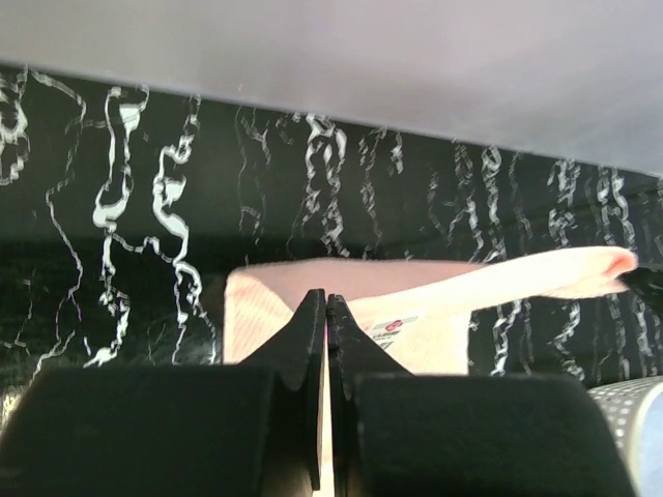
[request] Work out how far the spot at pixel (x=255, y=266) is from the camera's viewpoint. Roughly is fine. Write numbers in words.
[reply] three hundred thirty millimetres
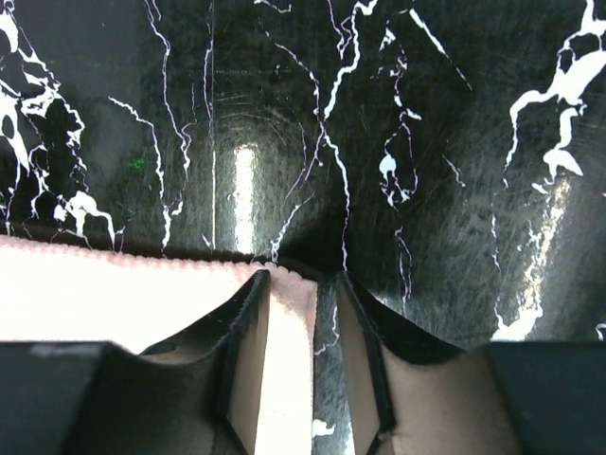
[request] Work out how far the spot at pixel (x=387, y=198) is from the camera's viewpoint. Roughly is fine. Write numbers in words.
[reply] one hundred thirty-nine millimetres
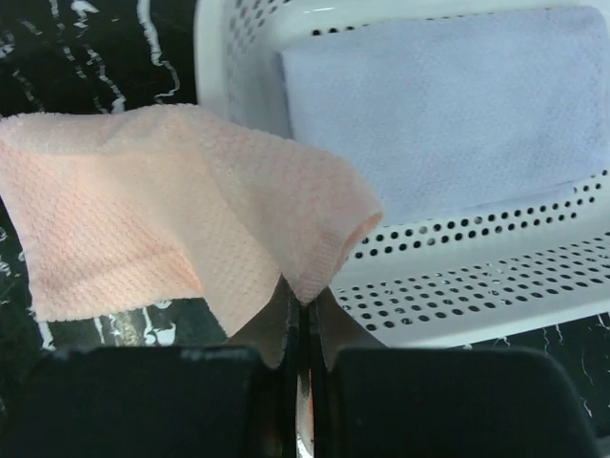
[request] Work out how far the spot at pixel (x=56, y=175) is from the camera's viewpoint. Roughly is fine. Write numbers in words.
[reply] one hundred seventy-nine millimetres
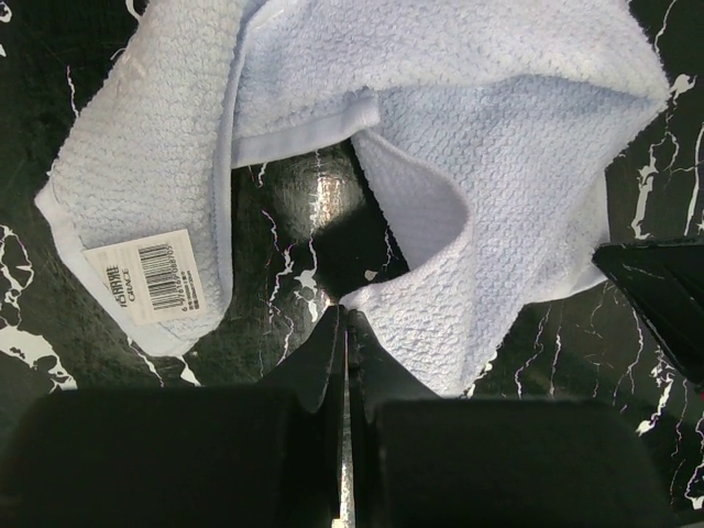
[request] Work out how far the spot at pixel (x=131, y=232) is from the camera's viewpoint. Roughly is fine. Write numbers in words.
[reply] one hundred fifty-seven millimetres
